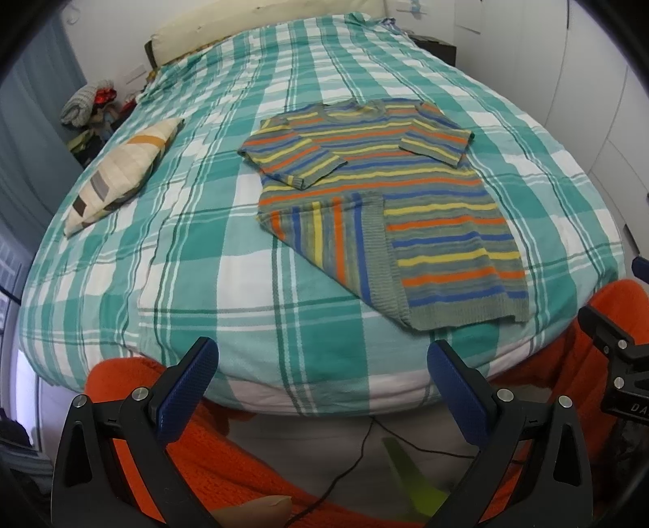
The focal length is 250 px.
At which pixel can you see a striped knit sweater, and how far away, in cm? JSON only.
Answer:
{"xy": [409, 212], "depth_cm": 31.4}

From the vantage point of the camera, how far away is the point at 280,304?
287 mm

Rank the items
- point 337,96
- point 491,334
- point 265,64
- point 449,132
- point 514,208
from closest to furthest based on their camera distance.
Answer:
1. point 491,334
2. point 514,208
3. point 449,132
4. point 337,96
5. point 265,64

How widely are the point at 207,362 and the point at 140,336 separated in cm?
28.1

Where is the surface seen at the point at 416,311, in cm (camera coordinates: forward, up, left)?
(25.6, -4.6, -10.4)

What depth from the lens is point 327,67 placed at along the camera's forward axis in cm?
73.7

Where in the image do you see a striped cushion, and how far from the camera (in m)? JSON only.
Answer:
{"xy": [117, 174], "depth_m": 0.430}

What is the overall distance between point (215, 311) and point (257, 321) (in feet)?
0.192

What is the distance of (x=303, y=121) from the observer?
1.576 feet

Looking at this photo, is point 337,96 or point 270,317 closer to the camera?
point 270,317

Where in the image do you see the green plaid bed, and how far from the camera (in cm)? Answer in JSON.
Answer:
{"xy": [211, 260], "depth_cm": 32.3}

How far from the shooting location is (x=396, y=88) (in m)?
0.545

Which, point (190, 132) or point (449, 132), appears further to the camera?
point (190, 132)

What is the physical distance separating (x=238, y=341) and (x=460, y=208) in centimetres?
34.1

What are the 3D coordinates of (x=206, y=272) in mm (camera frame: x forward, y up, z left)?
(314, -4, 154)

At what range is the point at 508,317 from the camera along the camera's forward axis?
249 millimetres

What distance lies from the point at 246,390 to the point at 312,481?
1.762 feet

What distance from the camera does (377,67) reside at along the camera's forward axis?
0.685 meters

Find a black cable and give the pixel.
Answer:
[349,470]

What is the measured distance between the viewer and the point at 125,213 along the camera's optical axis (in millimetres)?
431

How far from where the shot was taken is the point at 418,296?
261 millimetres
